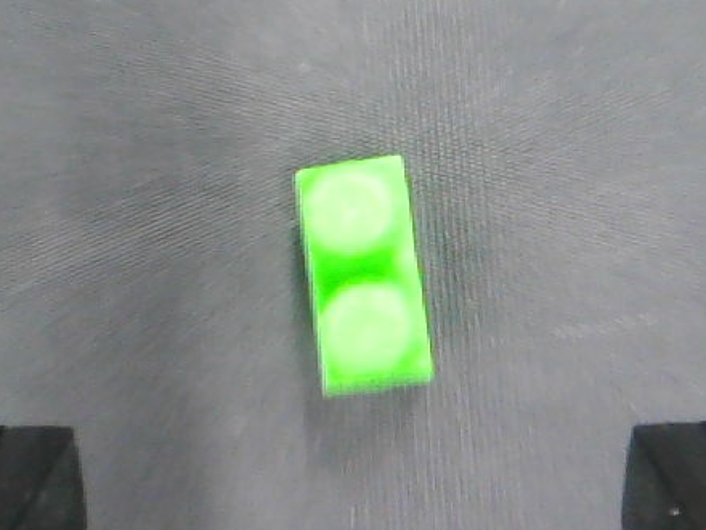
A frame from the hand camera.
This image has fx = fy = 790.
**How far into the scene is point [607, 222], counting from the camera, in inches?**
roughly 9.4 in

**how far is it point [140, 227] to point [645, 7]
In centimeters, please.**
roughly 16.7 cm

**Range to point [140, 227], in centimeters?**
roughly 24.5 cm

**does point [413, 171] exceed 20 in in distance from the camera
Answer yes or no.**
no

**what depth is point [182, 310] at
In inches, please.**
roughly 9.6 in

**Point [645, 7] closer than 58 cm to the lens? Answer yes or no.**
yes

